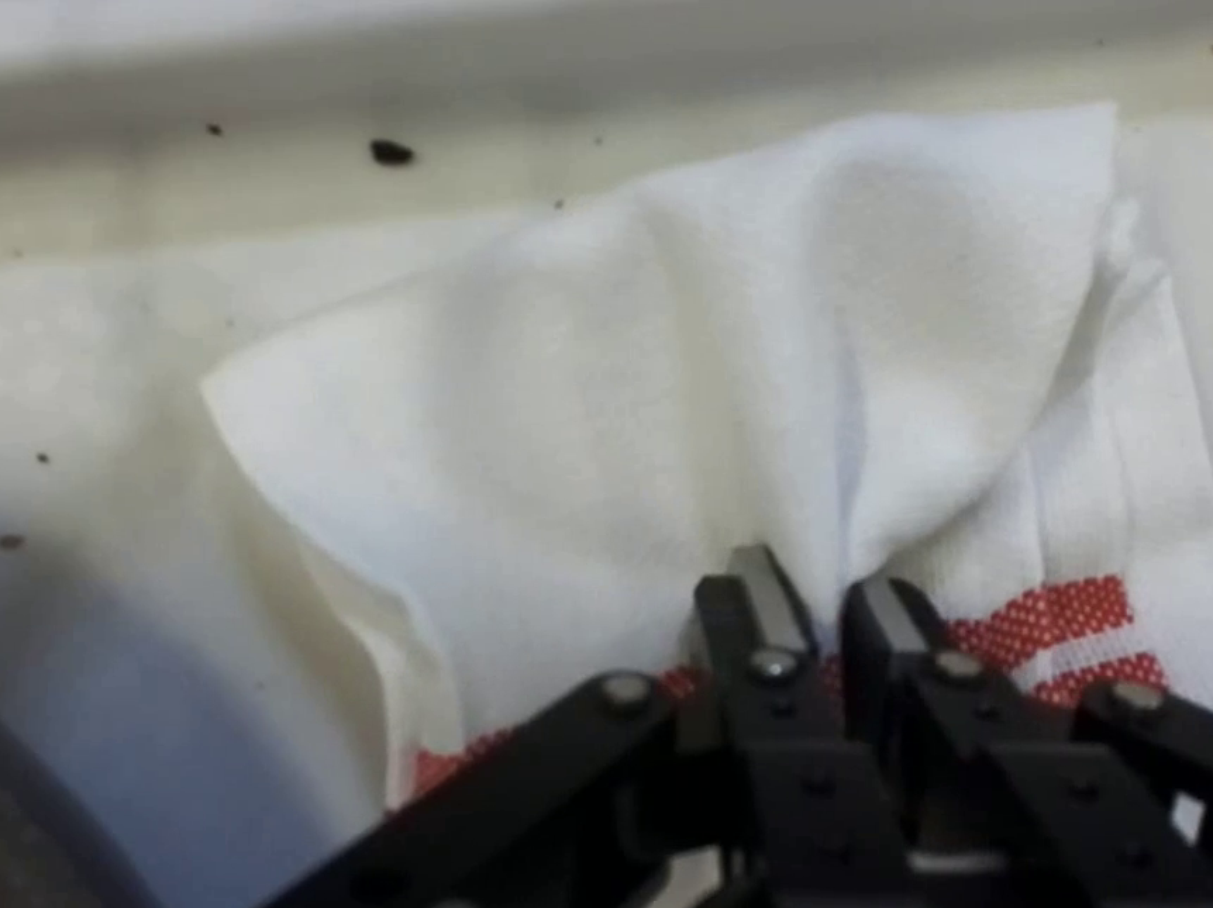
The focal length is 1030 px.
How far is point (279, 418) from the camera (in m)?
0.167
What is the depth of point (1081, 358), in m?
0.161
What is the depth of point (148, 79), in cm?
15.8
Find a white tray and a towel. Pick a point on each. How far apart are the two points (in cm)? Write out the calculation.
White tray: at (23, 248), depth ≈ 17.3 cm
Towel: at (824, 354), depth ≈ 15.6 cm
Offset across the image ≈ 13.2 cm
Depth offset = 17.3 − 15.6 = 1.7 cm
Total distance = √(offset across the image² + depth offset²) = √(13.2² + 1.7²) = 13.3 cm
